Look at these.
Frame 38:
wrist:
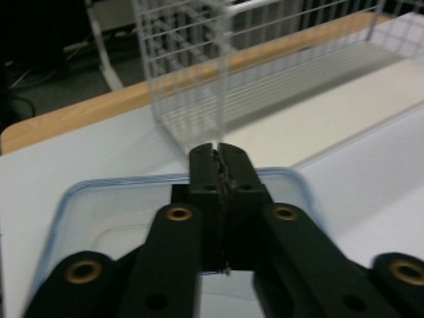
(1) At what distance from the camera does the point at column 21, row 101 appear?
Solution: 1505 millimeters
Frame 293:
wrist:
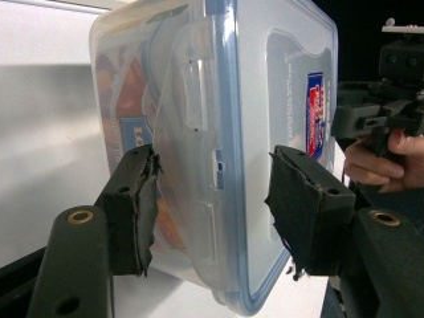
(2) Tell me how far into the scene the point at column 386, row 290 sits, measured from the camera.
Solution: 56 millimeters
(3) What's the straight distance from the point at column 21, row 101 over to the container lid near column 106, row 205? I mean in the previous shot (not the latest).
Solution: 1580 millimeters
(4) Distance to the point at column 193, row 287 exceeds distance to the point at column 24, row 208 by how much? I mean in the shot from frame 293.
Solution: 47 millimeters
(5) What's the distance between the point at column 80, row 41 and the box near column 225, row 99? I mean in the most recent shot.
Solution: 146 millimeters
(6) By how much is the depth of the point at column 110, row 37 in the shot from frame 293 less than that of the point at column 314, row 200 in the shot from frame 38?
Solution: 179 millimeters
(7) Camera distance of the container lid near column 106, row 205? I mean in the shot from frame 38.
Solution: 293 millimeters
